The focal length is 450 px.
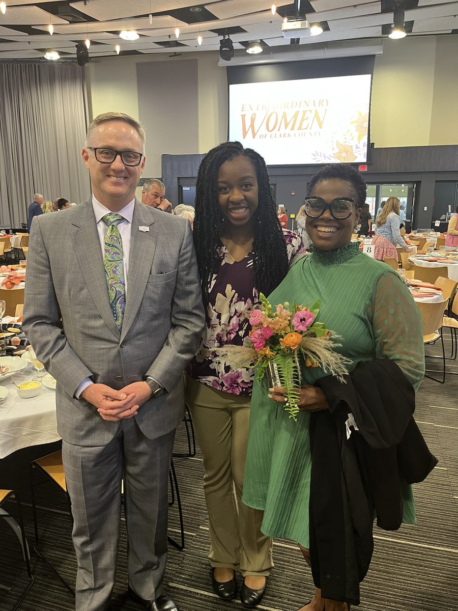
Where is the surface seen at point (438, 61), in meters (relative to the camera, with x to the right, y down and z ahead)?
(5.71, -6.64, 12.11)

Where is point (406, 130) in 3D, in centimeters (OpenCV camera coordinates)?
(503, -494, 1259)

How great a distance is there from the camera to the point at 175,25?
390 inches

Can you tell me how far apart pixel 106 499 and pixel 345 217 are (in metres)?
1.37

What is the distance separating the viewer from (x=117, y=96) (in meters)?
13.8

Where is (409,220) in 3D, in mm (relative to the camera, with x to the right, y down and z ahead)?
(5291, -2478, 13023)

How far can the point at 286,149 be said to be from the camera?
42.0 feet

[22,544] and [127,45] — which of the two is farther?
[127,45]

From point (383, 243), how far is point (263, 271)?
6018mm

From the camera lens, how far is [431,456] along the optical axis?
1.42m

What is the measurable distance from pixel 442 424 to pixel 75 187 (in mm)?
13836

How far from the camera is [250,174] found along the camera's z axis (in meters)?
1.74

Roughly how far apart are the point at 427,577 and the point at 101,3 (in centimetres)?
1011

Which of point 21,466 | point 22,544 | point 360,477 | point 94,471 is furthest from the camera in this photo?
point 21,466

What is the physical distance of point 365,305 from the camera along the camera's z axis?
1388 millimetres

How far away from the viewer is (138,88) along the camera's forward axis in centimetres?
1359

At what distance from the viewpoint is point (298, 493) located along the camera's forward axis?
4.94 feet

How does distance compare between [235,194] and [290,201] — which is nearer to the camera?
[235,194]

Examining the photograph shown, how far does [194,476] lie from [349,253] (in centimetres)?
210

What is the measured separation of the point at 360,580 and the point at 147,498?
83cm

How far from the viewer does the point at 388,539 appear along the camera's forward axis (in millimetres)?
2414

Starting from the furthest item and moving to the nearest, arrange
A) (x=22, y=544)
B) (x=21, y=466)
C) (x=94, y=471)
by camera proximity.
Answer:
1. (x=21, y=466)
2. (x=22, y=544)
3. (x=94, y=471)

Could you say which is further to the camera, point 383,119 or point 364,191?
point 383,119
